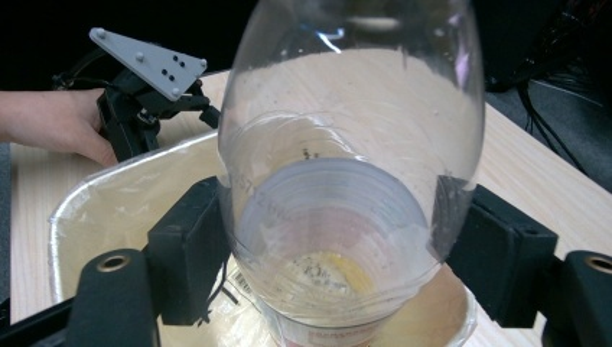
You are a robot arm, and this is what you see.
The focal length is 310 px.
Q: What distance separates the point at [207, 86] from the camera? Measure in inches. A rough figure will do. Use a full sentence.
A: The z-distance from the camera to the point at [207, 86] is 18 inches.
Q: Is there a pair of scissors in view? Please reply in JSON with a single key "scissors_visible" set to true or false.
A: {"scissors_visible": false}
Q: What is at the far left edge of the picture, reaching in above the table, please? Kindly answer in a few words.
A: A person's hand
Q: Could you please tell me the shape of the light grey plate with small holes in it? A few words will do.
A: Roughly triangular
